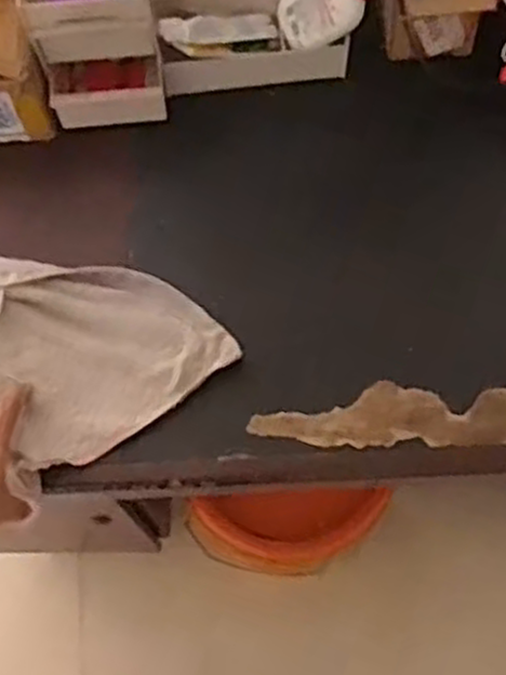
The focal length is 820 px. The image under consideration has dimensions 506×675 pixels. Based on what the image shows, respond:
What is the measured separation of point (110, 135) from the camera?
82.3 centimetres

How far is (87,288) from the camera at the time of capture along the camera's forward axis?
0.736 m

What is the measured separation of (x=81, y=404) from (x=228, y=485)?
0.145 meters

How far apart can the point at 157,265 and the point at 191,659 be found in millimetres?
742

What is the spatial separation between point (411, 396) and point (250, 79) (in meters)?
0.367

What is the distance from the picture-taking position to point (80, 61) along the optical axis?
795mm

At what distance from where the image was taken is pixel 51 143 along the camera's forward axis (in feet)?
2.678

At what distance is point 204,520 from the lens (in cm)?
107.8

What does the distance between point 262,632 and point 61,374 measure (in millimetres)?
825

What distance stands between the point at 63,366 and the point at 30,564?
0.679 m

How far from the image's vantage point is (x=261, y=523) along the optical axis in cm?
107.4

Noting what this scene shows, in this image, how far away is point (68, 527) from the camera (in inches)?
51.97

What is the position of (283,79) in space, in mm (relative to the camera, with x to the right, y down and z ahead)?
(32, -257, 830)

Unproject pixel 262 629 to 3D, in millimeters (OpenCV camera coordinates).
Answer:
(16, 493, 1375)

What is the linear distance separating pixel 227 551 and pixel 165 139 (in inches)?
21.83

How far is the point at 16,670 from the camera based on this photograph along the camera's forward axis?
123.2cm

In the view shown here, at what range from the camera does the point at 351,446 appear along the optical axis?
2.226ft

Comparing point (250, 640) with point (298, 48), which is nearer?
point (298, 48)

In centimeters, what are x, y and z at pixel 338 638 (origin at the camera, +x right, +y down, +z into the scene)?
(14.6, 51.0, 137.1)
